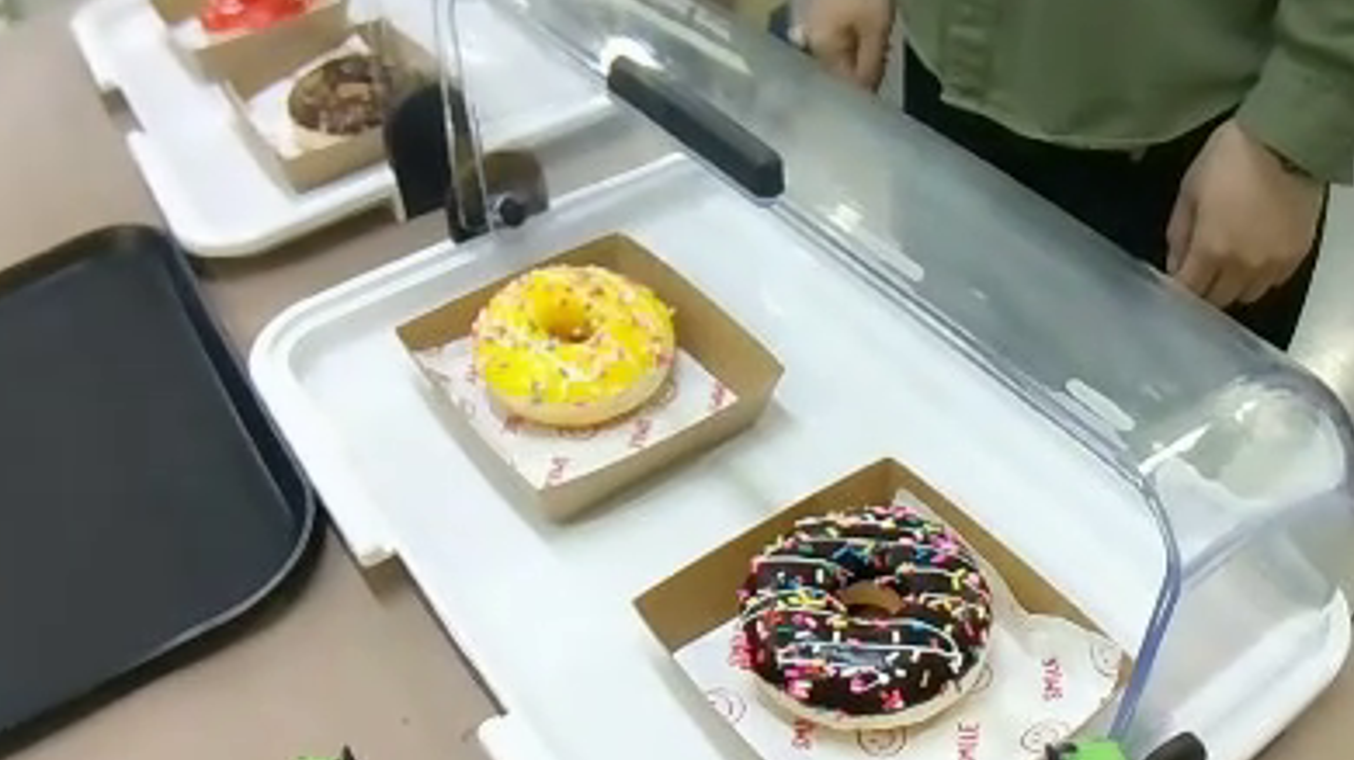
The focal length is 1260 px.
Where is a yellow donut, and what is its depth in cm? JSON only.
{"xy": [571, 345], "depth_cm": 57.5}
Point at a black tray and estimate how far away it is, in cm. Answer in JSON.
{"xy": [46, 484], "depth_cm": 54.7}
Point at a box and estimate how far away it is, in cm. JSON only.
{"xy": [581, 466], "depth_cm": 54.3}
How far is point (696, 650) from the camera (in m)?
0.453
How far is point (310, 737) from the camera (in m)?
0.448
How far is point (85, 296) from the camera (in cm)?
66.1
